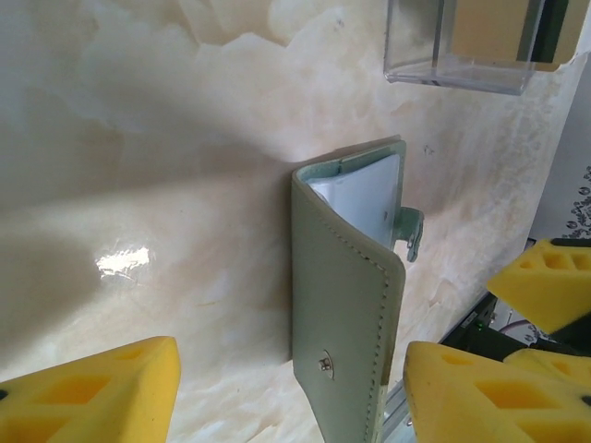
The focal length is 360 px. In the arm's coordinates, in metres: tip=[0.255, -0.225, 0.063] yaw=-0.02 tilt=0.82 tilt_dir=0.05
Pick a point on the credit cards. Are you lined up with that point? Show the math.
Credit cards: at (489, 28)
Going straight down, the gripper lands at: (187, 284)
Gap right in the picture: about 0.094 m
Gap up in the picture: about 0.082 m
Picture right, in the arm's axes = (cos(yaw), sin(yaw)) = (cos(-0.02), sin(-0.02)) = (1.000, -0.020)
Picture up, in the arm's axes = (-sin(yaw), cos(yaw)) = (0.020, 1.000)
Move = gap right * picture right + gap up * picture up = 0.094 * (1.000, -0.020) + 0.082 * (0.020, 1.000) = (0.096, 0.080) m
Target = tip + move = (0.255, -0.225) + (0.096, 0.080) = (0.351, -0.145) m
Length of the move = sqrt(0.096^2 + 0.080^2) = 0.125 m
Lined up (within 0.02 m)? 0.125 >= 0.02, so no
